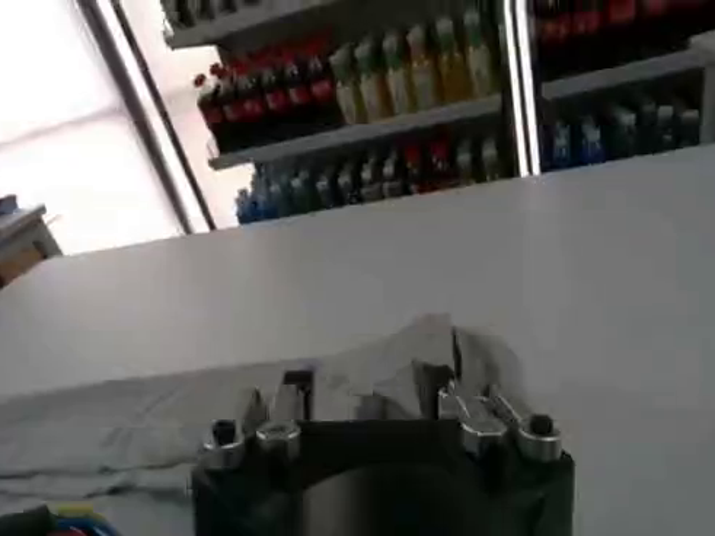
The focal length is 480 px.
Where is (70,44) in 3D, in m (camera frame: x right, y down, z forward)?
(-1.269, -0.987, 2.127)

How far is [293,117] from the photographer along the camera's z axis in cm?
143.8

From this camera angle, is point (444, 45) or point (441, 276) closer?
point (441, 276)

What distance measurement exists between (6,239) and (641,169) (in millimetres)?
1394

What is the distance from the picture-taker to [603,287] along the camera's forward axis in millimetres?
385

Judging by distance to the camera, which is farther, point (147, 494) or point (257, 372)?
point (257, 372)

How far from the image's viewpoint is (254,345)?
0.443 metres

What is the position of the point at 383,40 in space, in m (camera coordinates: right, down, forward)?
(0.073, -0.633, 1.351)

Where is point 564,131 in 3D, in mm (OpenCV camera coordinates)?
(569, -373, 1332)

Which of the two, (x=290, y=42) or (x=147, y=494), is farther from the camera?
(x=290, y=42)

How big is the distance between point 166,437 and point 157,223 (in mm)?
2398

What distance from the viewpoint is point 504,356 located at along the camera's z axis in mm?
348

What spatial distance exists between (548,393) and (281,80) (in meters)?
1.281

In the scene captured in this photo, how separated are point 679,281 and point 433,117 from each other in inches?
40.58

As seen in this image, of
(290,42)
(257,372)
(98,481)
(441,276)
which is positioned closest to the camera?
(98,481)

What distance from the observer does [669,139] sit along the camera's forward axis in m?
1.213

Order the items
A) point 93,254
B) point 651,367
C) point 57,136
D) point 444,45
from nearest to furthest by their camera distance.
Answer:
point 651,367
point 93,254
point 444,45
point 57,136

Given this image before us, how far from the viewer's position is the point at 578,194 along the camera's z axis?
53.0 centimetres

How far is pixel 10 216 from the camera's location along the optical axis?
1.297 metres

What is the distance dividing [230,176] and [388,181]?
110.5 cm

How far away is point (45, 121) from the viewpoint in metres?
2.356

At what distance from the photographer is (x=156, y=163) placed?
7.486 feet

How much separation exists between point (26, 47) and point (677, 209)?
8.740 feet
